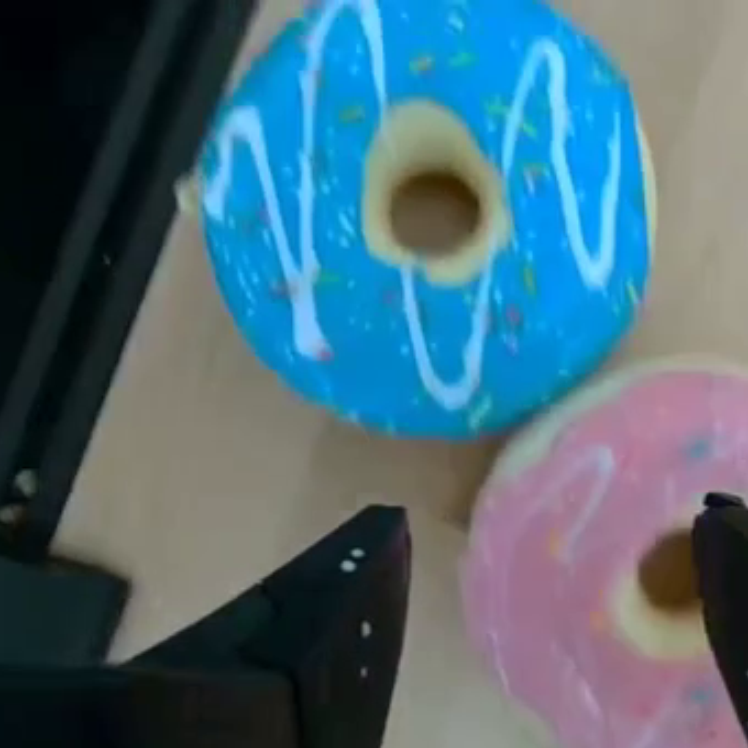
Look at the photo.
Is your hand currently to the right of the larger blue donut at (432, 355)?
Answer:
Yes.
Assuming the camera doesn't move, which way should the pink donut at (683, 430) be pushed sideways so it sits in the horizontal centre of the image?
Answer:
left
